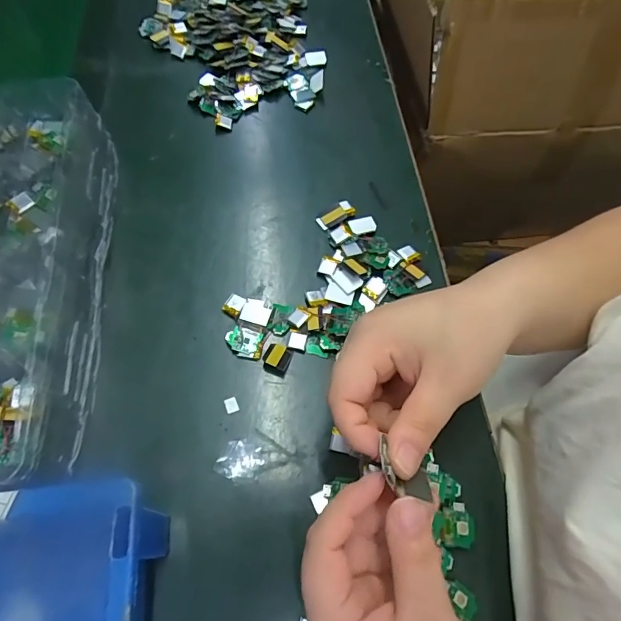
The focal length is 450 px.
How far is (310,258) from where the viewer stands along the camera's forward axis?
1.241ft

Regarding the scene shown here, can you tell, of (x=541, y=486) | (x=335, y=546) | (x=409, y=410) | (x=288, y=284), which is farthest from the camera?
(x=288, y=284)

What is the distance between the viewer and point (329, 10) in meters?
0.549

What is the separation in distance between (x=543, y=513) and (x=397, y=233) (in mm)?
236

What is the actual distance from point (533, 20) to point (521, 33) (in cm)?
1.4

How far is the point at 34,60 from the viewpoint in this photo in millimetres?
1319

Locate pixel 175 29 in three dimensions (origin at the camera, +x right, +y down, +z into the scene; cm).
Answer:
(-14.8, -30.9, 49.7)

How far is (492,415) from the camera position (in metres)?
0.365

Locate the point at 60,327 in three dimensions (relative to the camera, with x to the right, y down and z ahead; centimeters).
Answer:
(-16.0, 1.1, 28.9)

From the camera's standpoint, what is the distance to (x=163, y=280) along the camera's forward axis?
0.368m

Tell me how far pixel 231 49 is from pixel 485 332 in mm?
415

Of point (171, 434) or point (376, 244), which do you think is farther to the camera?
point (376, 244)

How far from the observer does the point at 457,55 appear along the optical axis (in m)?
0.457

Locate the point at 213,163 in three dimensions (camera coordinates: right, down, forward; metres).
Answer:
(-0.092, -0.138, 0.424)

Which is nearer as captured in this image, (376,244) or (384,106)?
(376,244)

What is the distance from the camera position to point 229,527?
281 mm

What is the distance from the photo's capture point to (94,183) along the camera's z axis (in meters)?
0.350

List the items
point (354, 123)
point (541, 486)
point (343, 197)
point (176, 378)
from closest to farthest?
point (541, 486) < point (176, 378) < point (343, 197) < point (354, 123)

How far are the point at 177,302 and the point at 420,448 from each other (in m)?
0.226

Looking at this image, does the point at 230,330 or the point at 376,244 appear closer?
the point at 230,330

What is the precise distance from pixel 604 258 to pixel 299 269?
21.4 centimetres

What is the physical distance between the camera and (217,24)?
0.493 meters

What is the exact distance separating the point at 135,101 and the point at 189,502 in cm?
38.5
